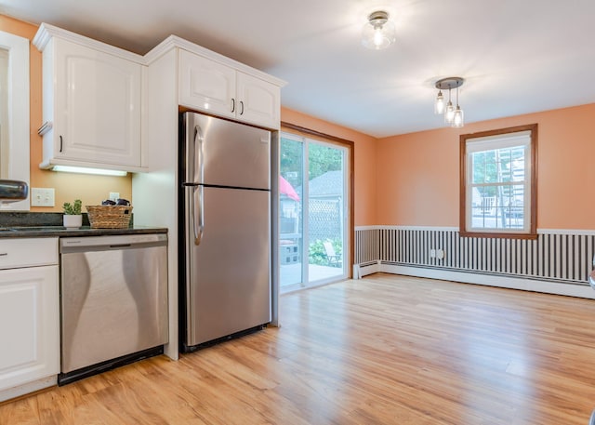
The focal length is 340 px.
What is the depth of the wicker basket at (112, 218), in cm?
219.9
